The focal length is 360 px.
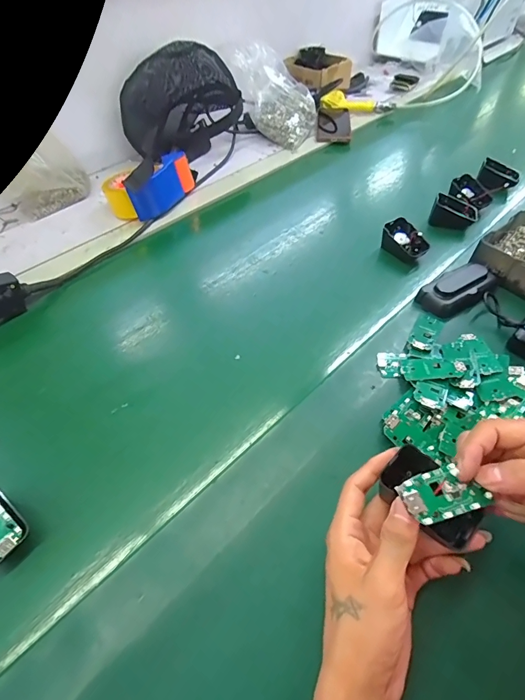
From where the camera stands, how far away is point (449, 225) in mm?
587

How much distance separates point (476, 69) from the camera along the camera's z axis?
3.219 ft

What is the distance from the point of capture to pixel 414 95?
0.974 m

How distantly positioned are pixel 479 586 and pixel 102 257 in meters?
0.611

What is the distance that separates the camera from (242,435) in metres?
0.379

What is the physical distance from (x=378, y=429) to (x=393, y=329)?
0.141m

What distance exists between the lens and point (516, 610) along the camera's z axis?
0.923 ft

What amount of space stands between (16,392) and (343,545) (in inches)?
16.38

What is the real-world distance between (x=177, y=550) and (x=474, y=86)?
4.137ft

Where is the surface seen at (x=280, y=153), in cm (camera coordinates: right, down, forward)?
(3.8, -42.5, 78.8)

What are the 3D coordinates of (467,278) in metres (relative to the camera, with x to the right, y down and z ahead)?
(0.270, -0.094, 0.478)

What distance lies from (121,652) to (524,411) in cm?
40.5

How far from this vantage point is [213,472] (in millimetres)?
354

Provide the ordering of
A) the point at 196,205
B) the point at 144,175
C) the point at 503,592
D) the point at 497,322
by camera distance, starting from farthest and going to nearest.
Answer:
the point at 196,205 → the point at 144,175 → the point at 497,322 → the point at 503,592

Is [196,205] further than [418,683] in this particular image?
Yes

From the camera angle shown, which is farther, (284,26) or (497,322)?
(284,26)

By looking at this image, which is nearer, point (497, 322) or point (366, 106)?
point (497, 322)

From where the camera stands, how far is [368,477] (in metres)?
0.284

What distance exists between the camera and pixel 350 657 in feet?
0.699

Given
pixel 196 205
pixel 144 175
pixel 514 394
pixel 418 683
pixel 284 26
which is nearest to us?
pixel 418 683

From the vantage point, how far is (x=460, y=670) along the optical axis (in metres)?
0.259

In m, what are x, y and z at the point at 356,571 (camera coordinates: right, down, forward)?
(0.063, 0.148, 0.243)

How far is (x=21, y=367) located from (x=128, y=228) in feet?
0.944
